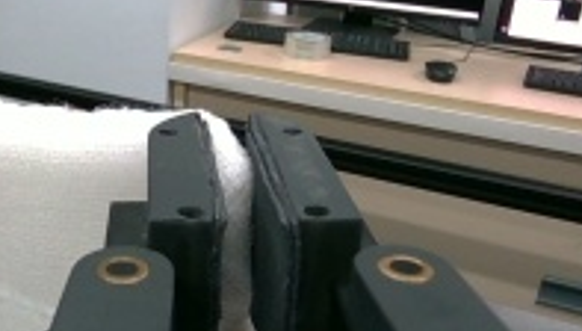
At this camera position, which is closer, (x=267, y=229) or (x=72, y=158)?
(x=267, y=229)

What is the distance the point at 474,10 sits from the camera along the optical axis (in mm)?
1575

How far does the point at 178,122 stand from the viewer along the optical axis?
104mm

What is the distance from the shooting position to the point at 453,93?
128.8 cm

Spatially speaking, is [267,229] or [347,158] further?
[347,158]

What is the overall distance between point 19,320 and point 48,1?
1414 millimetres

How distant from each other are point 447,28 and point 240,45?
525 mm

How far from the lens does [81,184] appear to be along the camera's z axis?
13.6cm

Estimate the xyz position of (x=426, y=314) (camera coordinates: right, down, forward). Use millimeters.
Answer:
(12, 14, 66)

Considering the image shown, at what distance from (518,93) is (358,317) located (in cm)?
133.6

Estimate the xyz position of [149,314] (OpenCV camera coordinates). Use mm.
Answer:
(-14, 14, 61)

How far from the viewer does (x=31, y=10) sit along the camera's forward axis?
56.40 inches

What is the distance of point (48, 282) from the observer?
5.92 inches

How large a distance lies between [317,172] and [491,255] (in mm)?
1352

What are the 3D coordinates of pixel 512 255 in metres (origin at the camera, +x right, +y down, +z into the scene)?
(0.418, 0.172, 1.363)

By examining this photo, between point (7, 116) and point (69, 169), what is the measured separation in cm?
2.5

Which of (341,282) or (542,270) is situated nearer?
(341,282)

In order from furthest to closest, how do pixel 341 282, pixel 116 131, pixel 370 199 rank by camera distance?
pixel 370 199 > pixel 116 131 > pixel 341 282

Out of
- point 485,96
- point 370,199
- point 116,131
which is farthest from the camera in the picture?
point 370,199

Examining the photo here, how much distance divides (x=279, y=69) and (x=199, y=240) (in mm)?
1295

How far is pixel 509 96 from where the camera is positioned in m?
1.313

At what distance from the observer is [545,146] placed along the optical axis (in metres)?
1.230

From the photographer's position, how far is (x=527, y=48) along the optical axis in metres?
1.645
